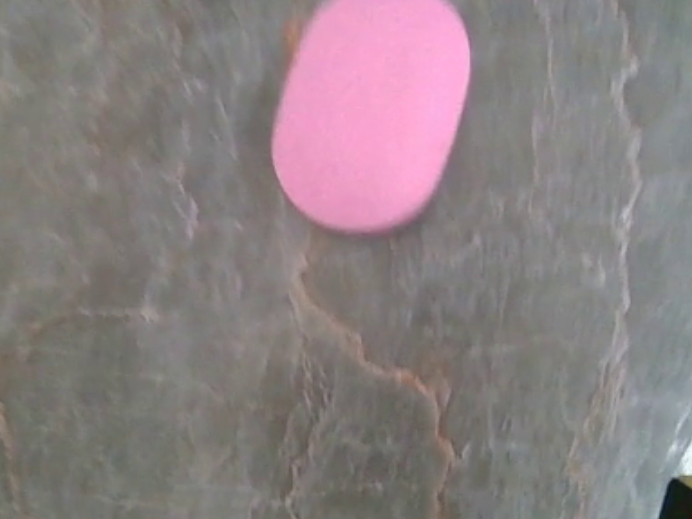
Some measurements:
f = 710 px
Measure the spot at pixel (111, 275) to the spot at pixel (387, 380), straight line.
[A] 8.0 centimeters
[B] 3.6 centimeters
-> [A]
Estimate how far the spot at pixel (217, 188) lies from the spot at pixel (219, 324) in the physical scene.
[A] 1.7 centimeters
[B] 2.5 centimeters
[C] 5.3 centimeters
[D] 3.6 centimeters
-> [D]
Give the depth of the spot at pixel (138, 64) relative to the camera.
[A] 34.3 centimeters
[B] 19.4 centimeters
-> [B]
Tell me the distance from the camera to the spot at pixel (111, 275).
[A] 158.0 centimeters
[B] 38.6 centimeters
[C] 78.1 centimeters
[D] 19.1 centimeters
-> [D]
